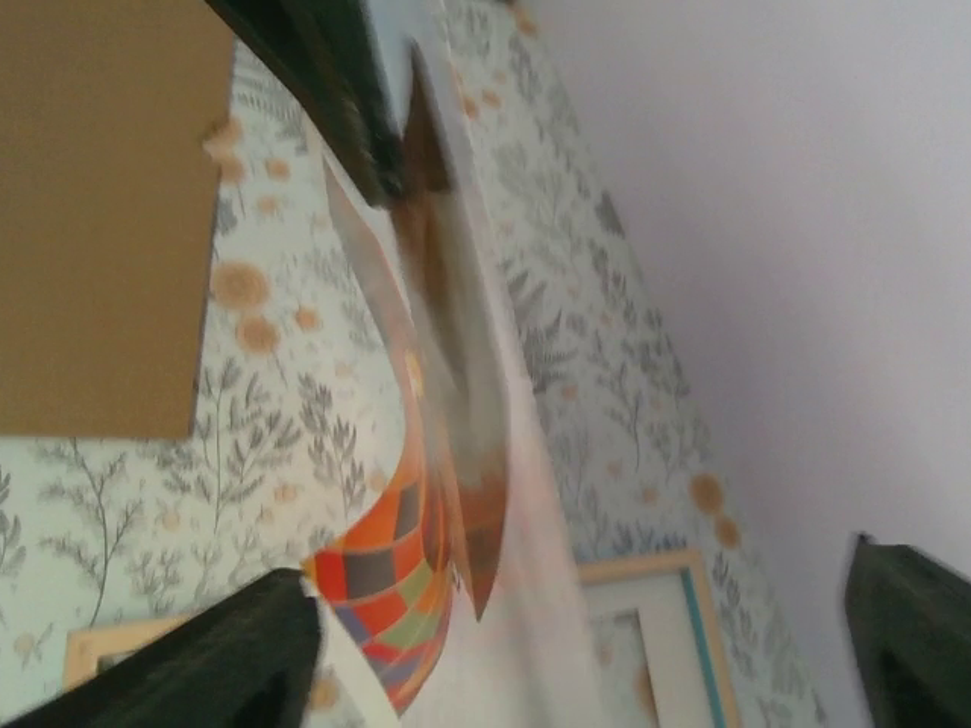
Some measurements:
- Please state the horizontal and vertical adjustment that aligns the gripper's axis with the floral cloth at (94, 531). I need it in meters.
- left 0.289 m, then down 0.178 m
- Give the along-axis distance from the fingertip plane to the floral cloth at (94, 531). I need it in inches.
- 8.8 in
